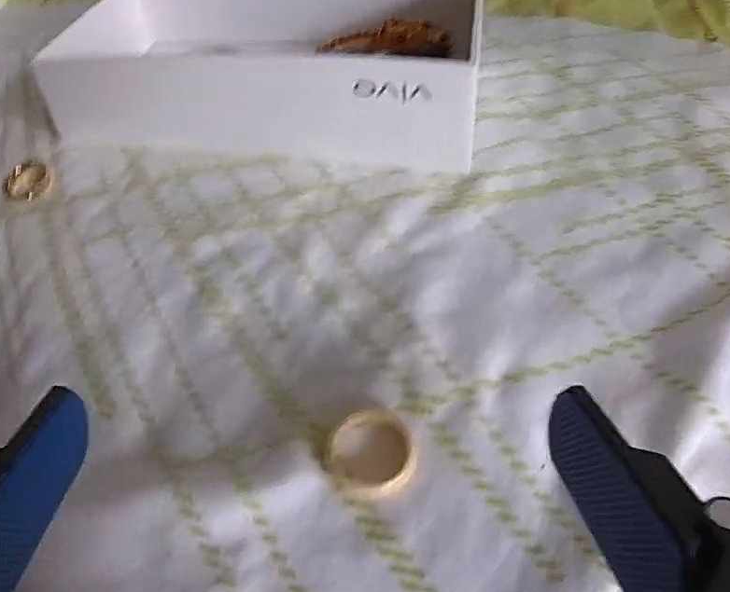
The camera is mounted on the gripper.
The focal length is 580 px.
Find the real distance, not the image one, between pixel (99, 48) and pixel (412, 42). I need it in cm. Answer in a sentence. Pixel (99, 48) and pixel (412, 42) are 15.2cm apart.
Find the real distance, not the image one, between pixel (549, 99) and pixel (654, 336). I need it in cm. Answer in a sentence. Pixel (549, 99) and pixel (654, 336) are 12.9cm apart.
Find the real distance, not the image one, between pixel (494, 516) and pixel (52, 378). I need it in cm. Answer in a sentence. Pixel (494, 516) and pixel (52, 378) are 12.9cm apart.
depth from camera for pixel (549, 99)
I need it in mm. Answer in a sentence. In camera coordinates, pixel (549, 99) has a depth of 237mm.
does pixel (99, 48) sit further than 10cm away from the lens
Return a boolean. True
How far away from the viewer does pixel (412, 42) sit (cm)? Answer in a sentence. Along the camera's viewing axis, pixel (412, 42) is 22.3cm out.
